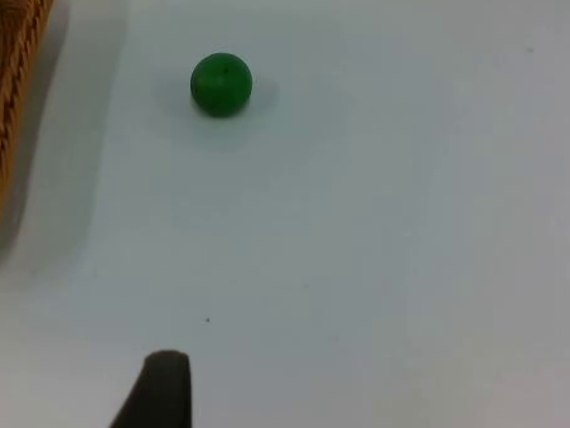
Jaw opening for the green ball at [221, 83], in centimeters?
around 4.4 cm
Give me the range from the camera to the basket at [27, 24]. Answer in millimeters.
around 530 mm
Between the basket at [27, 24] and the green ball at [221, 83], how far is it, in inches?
around 5.5 in
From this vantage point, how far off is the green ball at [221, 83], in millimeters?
around 530 mm
